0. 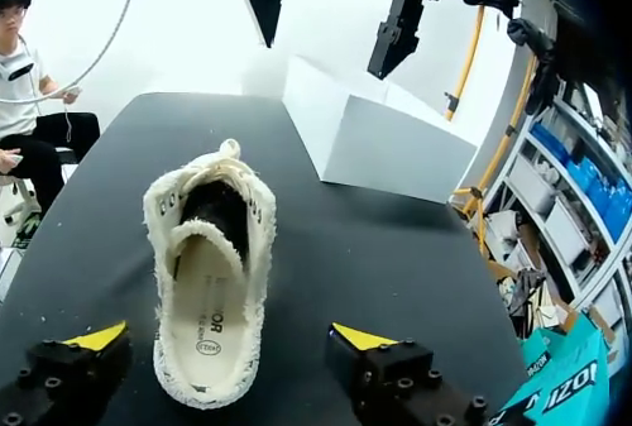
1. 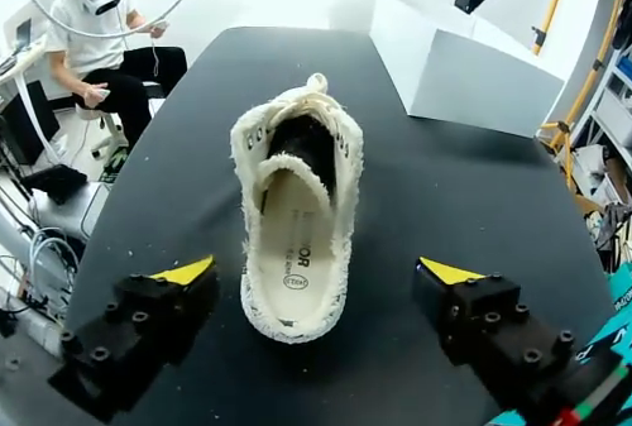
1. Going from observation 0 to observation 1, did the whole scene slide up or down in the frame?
Up.
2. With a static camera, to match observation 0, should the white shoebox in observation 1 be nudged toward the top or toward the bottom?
Toward the bottom.
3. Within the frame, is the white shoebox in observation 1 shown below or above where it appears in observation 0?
Above.
